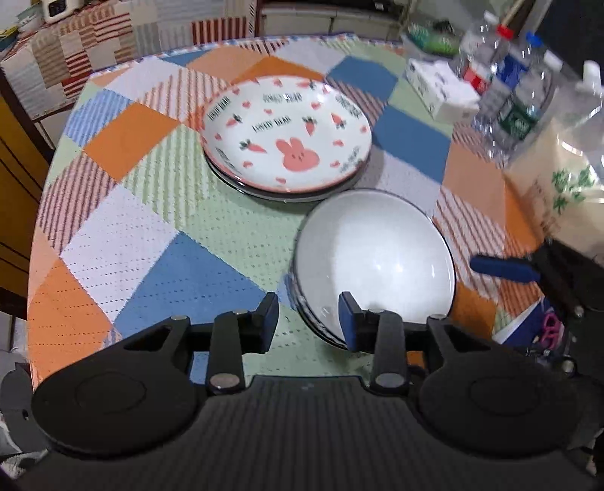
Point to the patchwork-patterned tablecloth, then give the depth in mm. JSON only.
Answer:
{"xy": [151, 234], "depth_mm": 271}

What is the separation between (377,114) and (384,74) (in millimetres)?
147

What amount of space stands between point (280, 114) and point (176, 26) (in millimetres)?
1007

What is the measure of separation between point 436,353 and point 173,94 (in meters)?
0.47

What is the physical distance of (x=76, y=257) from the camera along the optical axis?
0.24 m

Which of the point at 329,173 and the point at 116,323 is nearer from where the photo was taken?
the point at 116,323

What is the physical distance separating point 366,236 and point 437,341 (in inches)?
4.89

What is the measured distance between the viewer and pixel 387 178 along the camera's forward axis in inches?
13.57

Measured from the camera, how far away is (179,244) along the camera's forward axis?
0.27 metres

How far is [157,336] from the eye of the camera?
0.270 ft

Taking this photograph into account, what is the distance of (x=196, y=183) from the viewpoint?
12.06 inches

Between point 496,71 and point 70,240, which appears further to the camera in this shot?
point 496,71

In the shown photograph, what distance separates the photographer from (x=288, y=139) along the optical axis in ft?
1.06

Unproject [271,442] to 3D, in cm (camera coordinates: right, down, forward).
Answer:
(-0.6, 4.0, 4.3)

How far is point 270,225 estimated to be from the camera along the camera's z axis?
0.29m

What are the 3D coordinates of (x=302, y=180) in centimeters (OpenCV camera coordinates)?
(-0.3, -5.8, 29.5)

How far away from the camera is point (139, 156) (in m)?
0.31

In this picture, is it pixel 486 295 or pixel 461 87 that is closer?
pixel 486 295
